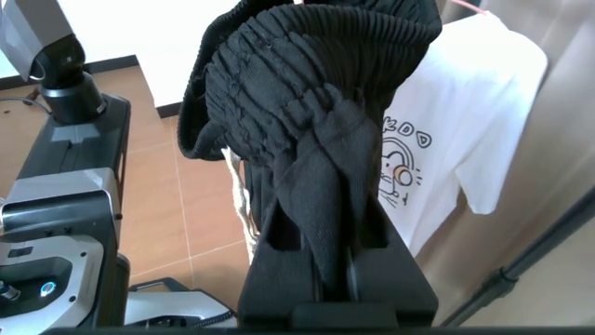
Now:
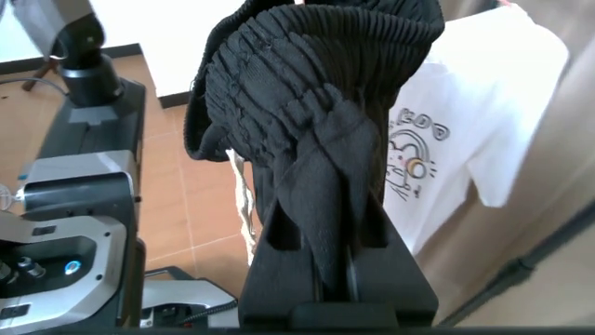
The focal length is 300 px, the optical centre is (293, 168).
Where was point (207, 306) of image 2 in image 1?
[202, 318]
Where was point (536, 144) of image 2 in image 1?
[523, 149]
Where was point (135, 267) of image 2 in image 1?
[116, 285]
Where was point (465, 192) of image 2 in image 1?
[456, 198]
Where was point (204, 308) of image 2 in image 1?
[198, 320]
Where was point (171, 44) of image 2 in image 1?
[167, 55]
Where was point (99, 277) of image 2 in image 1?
[72, 299]
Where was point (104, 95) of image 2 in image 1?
[86, 112]
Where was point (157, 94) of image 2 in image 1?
[155, 104]
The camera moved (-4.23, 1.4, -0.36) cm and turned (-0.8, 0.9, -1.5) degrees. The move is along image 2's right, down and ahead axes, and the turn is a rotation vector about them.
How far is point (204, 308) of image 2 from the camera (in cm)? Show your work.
In image 1: (198, 320)
Lens distortion: small
Without the rotation = (198, 320) rotated by (0.8, -0.9, 1.5) degrees = (190, 313)
Disparity in x = 190 - 204 = -14 px
Pixels from centre = 190 - 293 = -103 px
Depth = (focal length * move right - pixels from centre * move ahead) / disparity = (300 * (-4.23) - (-103) * (-0.36)) / (-14) = (-1269 - 37.08) / (-14) = -1306.08 / (-14) = 93.3 cm
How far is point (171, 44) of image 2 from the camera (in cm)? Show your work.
In image 1: (167, 55)
Lens distortion: small
Without the rotation = (167, 55) rotated by (0.8, -0.9, 1.5) degrees = (164, 46)
Disparity in x = 164 - 171 = -7 px, too small to triangulate
Estimated depth: about 181.6 cm
